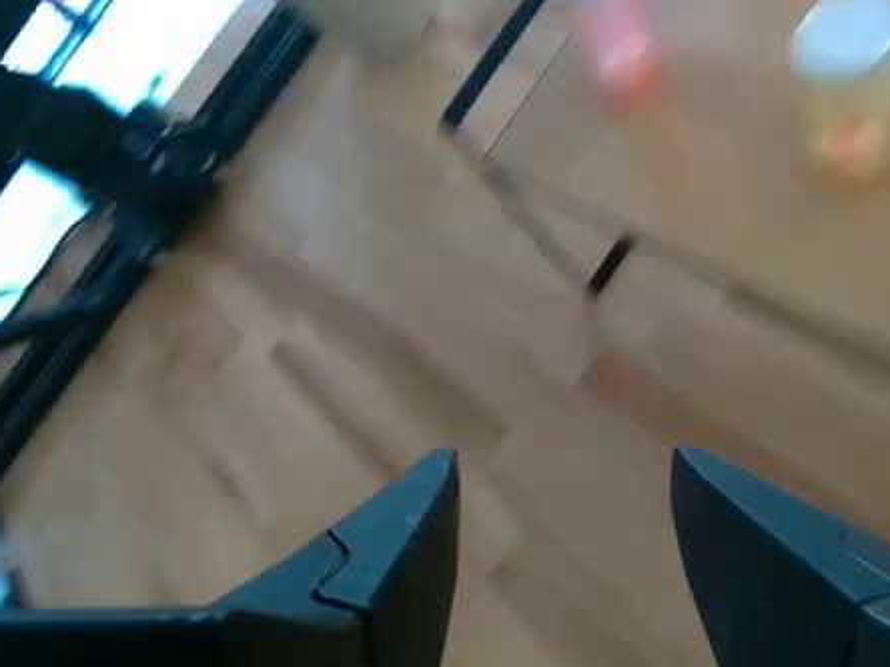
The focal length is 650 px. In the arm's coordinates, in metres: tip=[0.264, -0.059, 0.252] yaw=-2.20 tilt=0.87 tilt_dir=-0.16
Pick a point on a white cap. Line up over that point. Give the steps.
White cap: pixel (854, 31)
Going straight down, the gripper lands at: (788, 576)
Offset right in the image ≈ 0.062 m
Offset up in the image ≈ 0.123 m
Image right, in the arm's axes = (cos(yaw), sin(yaw)) = (cos(-2.20), sin(-2.20)) = (-0.589, -0.808)
Image up, in the arm's axes = (-sin(yaw), cos(yaw)) = (0.808, -0.589)
Move = offset right × image right + offset up × image up = 0.062 × (-0.589, -0.808) + 0.123 × (0.808, -0.589) = (0.063, -0.123) m
New position = tip + move = (0.264, -0.059) + (0.063, -0.123) = (0.327, -0.182) m
Length of the move = √(0.063² + (-0.123)²) = 0.138 m
Lined up before the move (within 0.02 m)? 0.138 ≥ 0.02, so no
